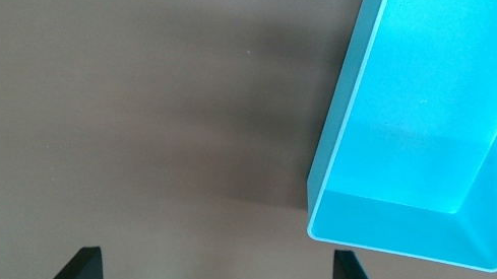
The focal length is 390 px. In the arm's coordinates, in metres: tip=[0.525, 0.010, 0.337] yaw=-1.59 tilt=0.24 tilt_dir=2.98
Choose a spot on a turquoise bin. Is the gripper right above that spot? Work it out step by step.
Turquoise bin: pixel (442, 153)
Where the gripper would land: (245, 68)
Gap right in the picture ≈ 0.259 m
Gap up in the picture ≈ -0.116 m
Picture right, in the arm's axes = (cos(yaw), sin(yaw)) = (cos(-1.59), sin(-1.59)) = (-0.019, -1.000)
Picture up, in the arm's axes = (-sin(yaw), cos(yaw)) = (1.000, -0.019)
Move = gap right × picture right + gap up × picture up = 0.259 × (-0.019, -1.000) + (-0.116) × (1.000, -0.019) = (-0.121, -0.257) m
Goal = tip + move = (0.525, 0.010) + (-0.121, -0.257) = (0.404, -0.247) m
Distance to move = √((-0.121)² + (-0.257)²) = 0.284 m
Lined up (within 0.02 m)? 0.284 ≥ 0.02, so no
